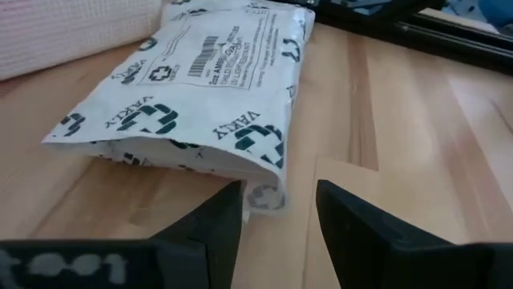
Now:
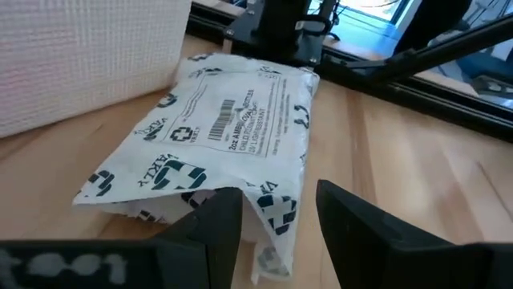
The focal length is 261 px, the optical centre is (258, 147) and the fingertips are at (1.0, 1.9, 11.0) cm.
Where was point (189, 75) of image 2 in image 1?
[172, 18]
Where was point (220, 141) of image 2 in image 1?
[200, 77]
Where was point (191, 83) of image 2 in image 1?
[173, 26]
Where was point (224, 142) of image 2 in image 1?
[204, 77]
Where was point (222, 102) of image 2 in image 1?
[204, 39]
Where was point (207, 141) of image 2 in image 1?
[186, 78]
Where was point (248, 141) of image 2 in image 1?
[230, 75]
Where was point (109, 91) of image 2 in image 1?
[88, 38]
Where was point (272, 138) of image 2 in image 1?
[256, 71]
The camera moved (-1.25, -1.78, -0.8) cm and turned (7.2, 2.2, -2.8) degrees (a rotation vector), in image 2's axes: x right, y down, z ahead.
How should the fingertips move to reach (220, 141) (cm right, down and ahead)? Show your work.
In image 1: (200, 77)
Lens distortion: small
With the camera's turn undone = (200, 77) rotated by (-7.2, -2.2, 2.8) degrees = (194, 108)
Disparity in y = 108 - 141 = -33 px
Pixels from centre = 108 - 147 = -39 px
Depth = (focal length * move down - pixels from centre * move ahead) / disparity = (261 * (-1.78) - (-39) * (-0.8)) / (-33) = (-464.58 - 31.2) / (-33) = -495.78 / (-33) = 15.0 cm
Right of the camera = (x - centre x) * depth / focal length = (220 - 258) * 15.0 / 261 = -2.2 cm
Down from the camera = (y - centre y) * depth / focal length = (141 - 147) * 15.0 / 261 = -0.3 cm
Offset = (right, down, depth) - fingertips = (-2.2, -0.3, 15.0) - (1.0, 1.9, 11.0) = (-3.2, -2.2, 4.0) cm
Between the fingers? no
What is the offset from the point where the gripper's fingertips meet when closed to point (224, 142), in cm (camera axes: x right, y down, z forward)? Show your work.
In image 1: (204, 77)
Lens distortion: small
With the camera's turn undone = (204, 77) rotated by (-7.2, -2.2, 2.8) degrees = (198, 108)
Disparity in y = 108 - 142 = -34 px
Pixels from centre = 108 - 147 = -39 px
Depth = (focal length * move down - pixels from centre * move ahead) / disparity = (261 * (-1.78) - (-39) * (-0.8)) / (-34) = (-464.58 - 31.2) / (-34) = -495.78 / (-34) = 14.6 cm
Right of the camera = (x - centre x) * depth / focal length = (224 - 258) * 14.6 / 261 = -1.9 cm
Down from the camera = (y - centre y) * depth / focal length = (142 - 147) * 14.6 / 261 = -0.3 cm
Offset = (right, down, depth) - fingertips = (-1.9, -0.3, 14.6) - (1.0, 1.9, 11.0) = (-2.9, -2.2, 3.6) cm
Between the fingers? no
